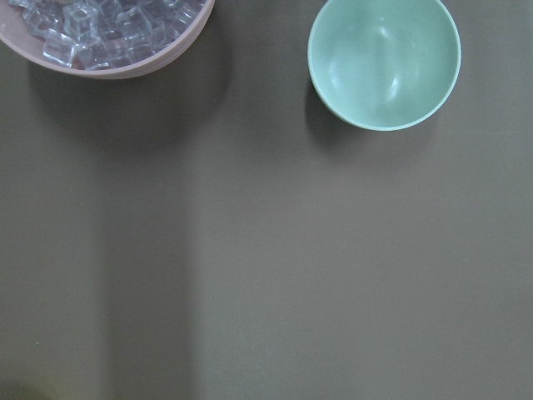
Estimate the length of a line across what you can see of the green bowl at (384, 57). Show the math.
Physical size ≈ 13.2 cm
Edges: (309, 65), (459, 65)
Size in pixels = 459 - 309 = 150 px
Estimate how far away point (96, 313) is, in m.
0.386
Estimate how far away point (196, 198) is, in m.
0.389
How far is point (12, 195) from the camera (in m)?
0.381
